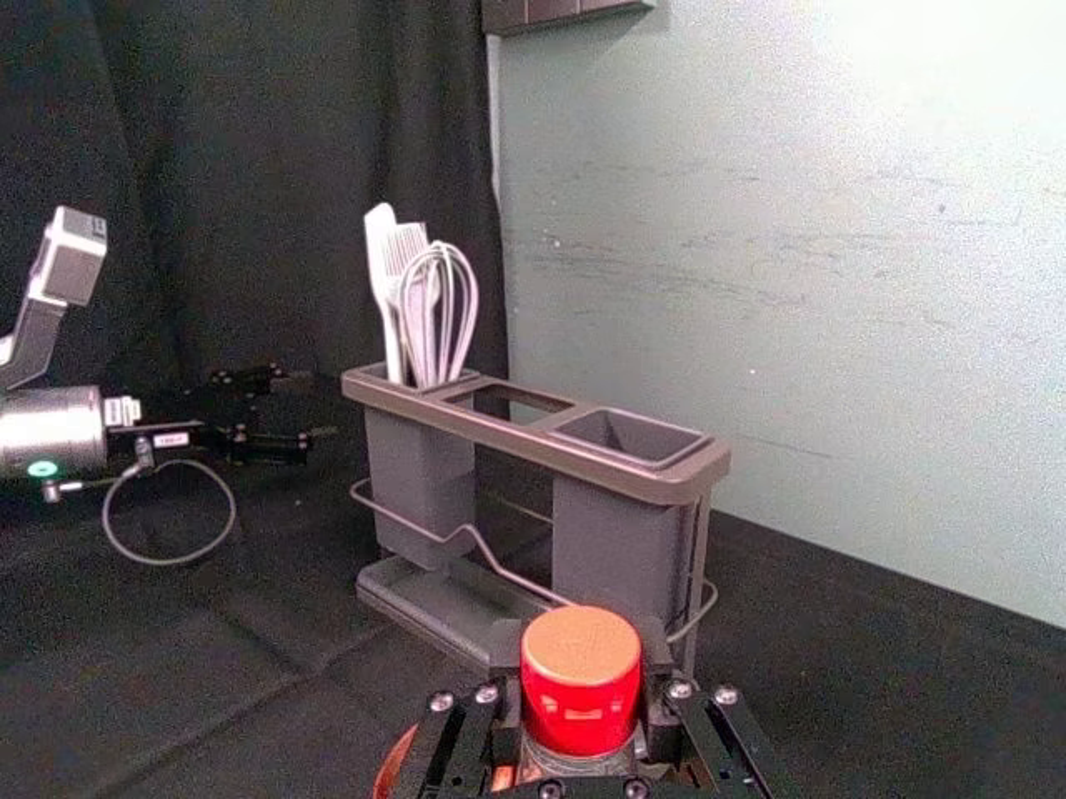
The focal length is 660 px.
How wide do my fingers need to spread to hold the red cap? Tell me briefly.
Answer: Around 0.026 metres across.
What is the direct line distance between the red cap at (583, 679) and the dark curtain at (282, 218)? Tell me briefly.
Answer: About 0.904 metres.
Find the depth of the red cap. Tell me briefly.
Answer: 0.132 metres, roughly.
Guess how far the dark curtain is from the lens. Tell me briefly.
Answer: Maybe 0.904 metres.
